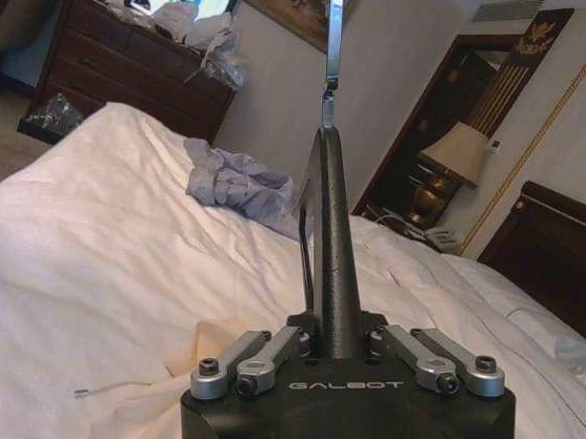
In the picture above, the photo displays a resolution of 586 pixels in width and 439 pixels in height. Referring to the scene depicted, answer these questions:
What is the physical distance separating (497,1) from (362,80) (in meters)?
1.233

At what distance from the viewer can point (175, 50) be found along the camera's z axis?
111.27 inches

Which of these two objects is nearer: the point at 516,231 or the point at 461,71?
the point at 516,231

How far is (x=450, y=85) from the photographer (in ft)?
12.119

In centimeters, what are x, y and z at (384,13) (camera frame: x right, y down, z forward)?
(77.5, -174.8, 348.8)

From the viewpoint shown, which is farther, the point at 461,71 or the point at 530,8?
the point at 461,71

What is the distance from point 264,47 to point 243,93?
406 millimetres

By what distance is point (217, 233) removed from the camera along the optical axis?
0.957 m

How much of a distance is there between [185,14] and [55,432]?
3060 mm

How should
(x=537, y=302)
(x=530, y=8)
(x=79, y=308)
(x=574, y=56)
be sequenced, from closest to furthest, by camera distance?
(x=79, y=308) < (x=537, y=302) < (x=574, y=56) < (x=530, y=8)

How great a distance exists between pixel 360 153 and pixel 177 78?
1.799 metres

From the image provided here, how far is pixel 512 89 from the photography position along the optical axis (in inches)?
108.19

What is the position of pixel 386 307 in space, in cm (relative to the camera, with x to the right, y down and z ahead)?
(24.4, 22.8, 106.3)

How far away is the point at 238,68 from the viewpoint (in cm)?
298.4

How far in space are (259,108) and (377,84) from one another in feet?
3.550

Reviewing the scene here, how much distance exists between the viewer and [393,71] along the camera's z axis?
369.7 cm

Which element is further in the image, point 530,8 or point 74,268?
point 530,8

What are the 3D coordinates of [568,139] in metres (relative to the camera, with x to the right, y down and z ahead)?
(1.541, -0.451, 2.244)

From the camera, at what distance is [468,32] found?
352.9cm

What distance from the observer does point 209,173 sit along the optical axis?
115.9 cm

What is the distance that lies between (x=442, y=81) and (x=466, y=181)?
1508 mm

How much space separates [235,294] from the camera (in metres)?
0.751

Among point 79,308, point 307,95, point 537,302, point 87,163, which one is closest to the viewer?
point 79,308
